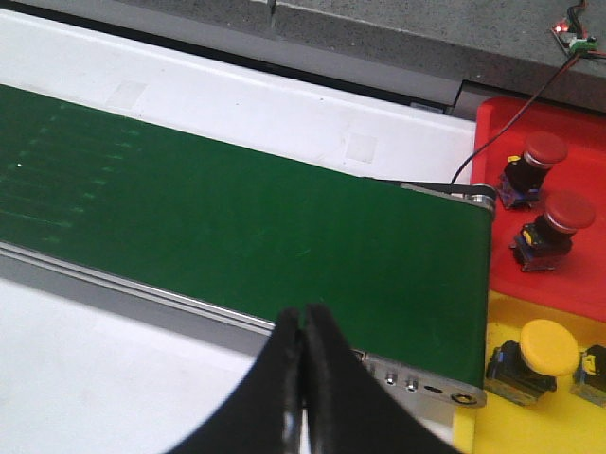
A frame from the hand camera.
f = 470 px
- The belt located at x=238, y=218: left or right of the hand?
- left
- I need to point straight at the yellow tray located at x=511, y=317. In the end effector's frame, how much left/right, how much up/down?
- right 170mm / down 143mm
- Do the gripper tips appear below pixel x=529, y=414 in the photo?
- no
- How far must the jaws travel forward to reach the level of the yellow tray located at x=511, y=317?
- around 237mm
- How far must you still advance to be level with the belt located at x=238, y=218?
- around 238mm
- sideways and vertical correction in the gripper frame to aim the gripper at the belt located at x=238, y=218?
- left 53mm / down 57mm
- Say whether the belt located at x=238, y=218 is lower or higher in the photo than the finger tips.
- higher
